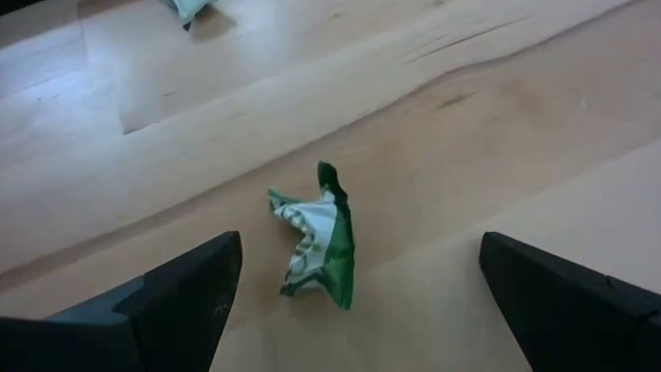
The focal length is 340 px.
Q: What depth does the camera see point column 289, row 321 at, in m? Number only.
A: 0.111
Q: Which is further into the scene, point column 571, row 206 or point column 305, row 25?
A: point column 305, row 25
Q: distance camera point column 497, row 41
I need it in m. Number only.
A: 0.138
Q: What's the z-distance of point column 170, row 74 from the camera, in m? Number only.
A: 0.143
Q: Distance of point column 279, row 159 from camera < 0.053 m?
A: no
